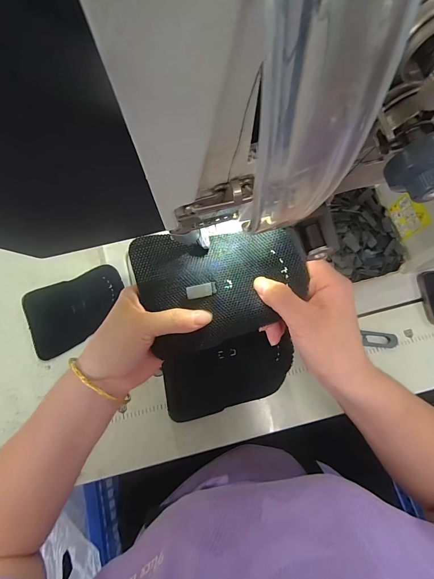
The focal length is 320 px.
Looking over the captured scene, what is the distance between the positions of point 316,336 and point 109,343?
16.7cm

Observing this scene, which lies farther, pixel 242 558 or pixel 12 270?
pixel 12 270

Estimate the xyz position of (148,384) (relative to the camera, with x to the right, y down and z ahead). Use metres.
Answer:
(-0.092, 0.127, 0.431)

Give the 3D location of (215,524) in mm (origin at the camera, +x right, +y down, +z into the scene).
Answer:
(-1, 176, 240)

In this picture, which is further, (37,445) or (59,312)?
(59,312)

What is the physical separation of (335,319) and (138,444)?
300 mm

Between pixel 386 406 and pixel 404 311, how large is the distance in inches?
9.02

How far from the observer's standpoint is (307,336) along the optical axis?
256 mm

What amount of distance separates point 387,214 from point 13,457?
1.665ft

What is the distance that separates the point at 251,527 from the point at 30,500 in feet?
0.638

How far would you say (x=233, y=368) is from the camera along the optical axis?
0.374 meters

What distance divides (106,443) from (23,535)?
0.127 metres

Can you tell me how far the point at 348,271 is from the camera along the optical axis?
16.86 inches

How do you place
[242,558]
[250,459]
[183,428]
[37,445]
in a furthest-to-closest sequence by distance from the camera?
[250,459]
[183,428]
[37,445]
[242,558]

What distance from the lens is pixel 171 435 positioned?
402 millimetres

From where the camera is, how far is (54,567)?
43.8 cm

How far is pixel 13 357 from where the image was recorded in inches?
17.48

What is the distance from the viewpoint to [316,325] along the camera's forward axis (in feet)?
0.828

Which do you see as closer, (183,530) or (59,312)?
(183,530)

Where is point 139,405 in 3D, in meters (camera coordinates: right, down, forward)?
(-0.102, 0.153, 0.423)

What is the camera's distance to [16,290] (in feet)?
1.578

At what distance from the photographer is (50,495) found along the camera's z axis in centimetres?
29.3

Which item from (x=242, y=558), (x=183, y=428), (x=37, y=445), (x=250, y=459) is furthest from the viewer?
(x=250, y=459)
